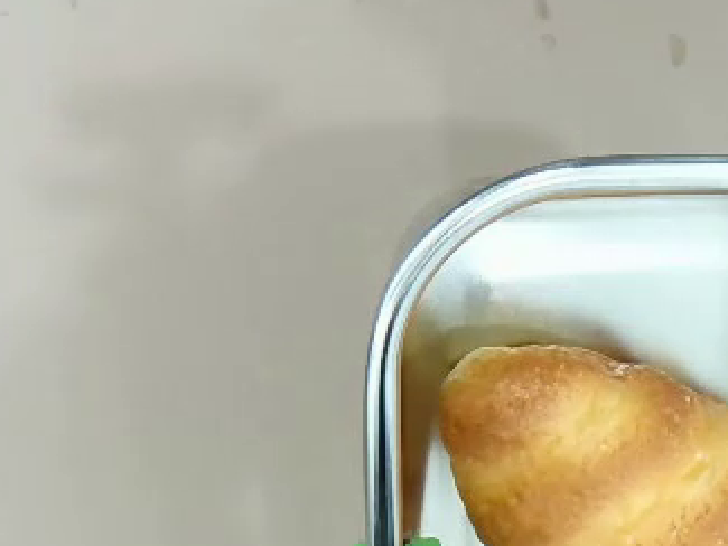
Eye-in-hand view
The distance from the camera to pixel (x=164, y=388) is 33 cm.
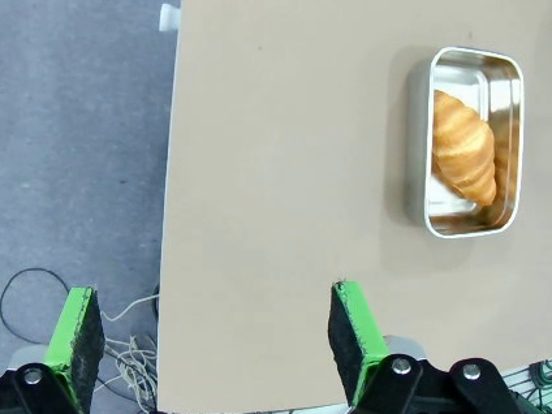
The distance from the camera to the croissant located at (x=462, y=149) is 44 cm.
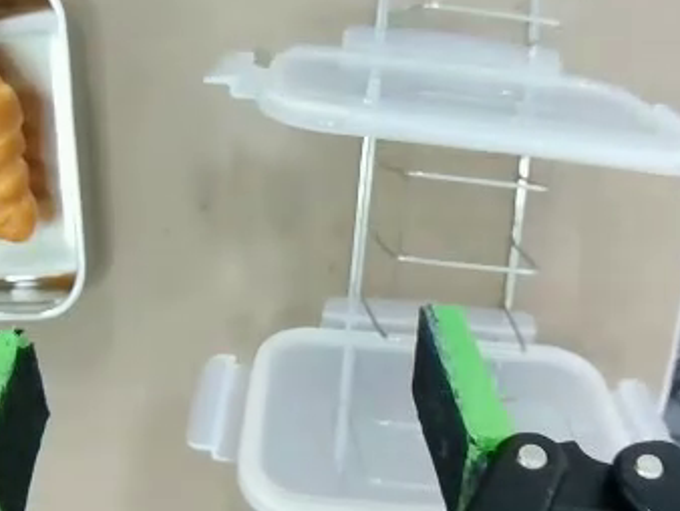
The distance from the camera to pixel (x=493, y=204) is 42 cm.
